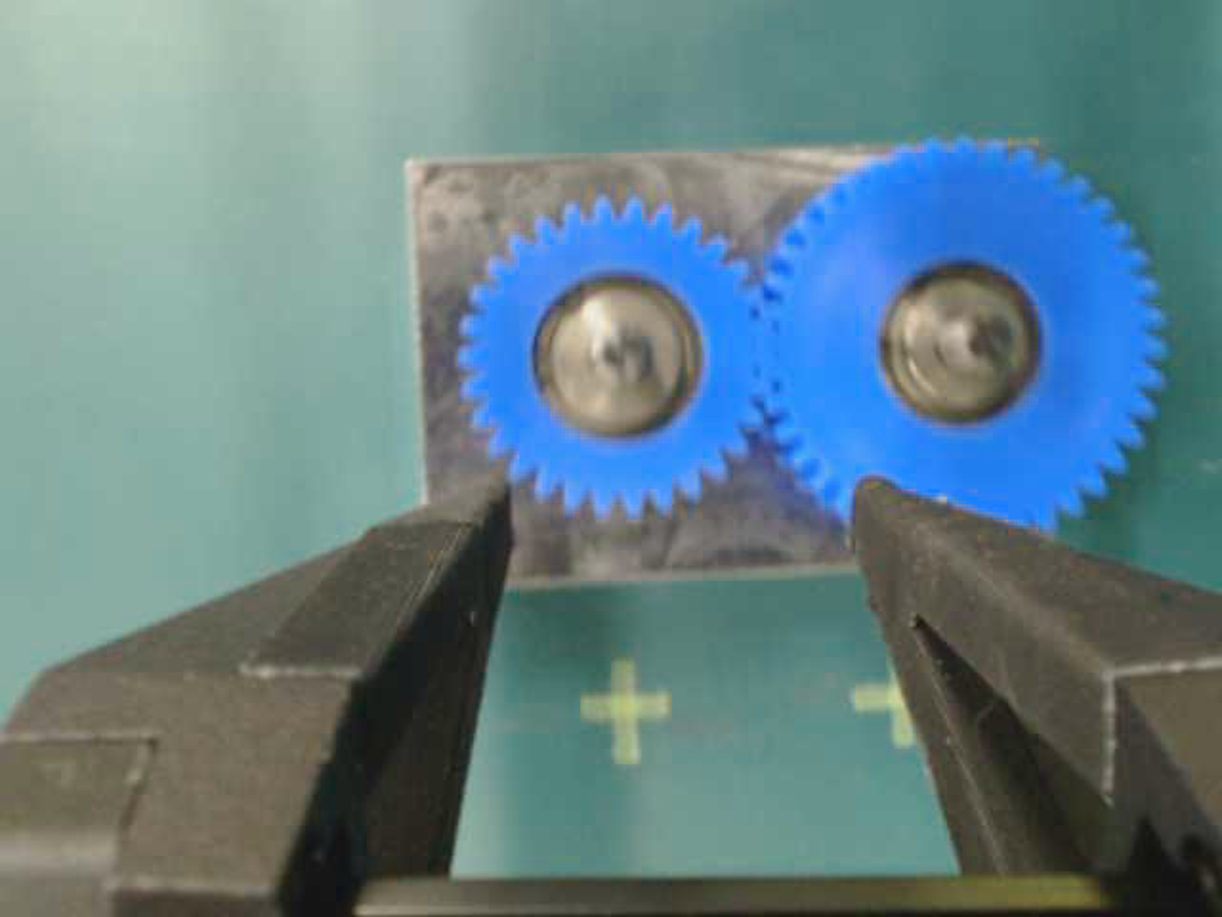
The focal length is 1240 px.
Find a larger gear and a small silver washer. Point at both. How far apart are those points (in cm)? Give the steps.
Larger gear: pixel (1051, 381), depth ≈ 25.6 cm
Small silver washer: pixel (617, 344), depth ≈ 23.9 cm
Gap in the image plane ≈ 9.0 cm
Depth gap = 25.6 − 23.9 = 1.7 cm
Total distance = √(gap in the image plane² + depth gap²) = √(9.0² + 1.7²) = 9.2 cm
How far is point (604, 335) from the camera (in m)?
0.24
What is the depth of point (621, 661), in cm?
32.0
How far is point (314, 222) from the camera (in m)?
0.31
